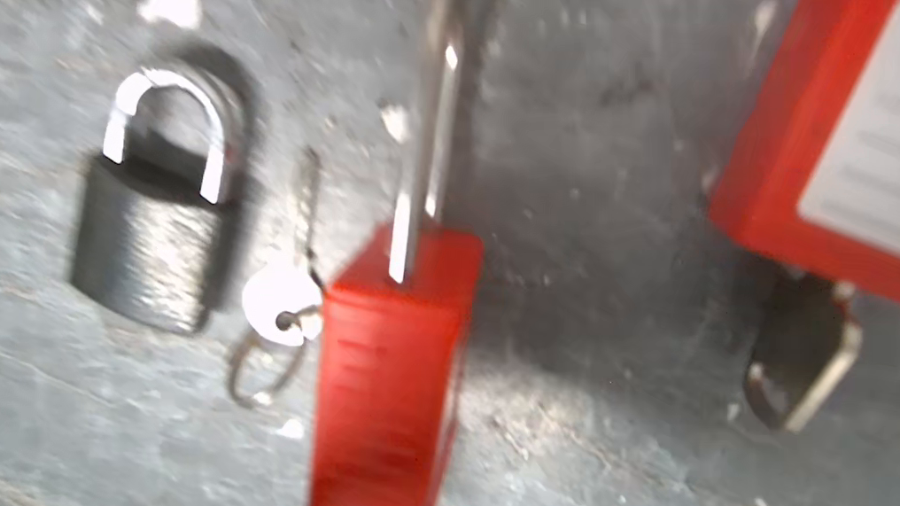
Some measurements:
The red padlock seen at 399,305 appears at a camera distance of 9 centimetres.
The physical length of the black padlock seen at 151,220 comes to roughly 5 centimetres.
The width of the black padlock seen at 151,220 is 3 centimetres.
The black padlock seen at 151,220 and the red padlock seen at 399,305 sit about 6 centimetres from each other.
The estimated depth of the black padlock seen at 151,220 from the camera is 12 centimetres.
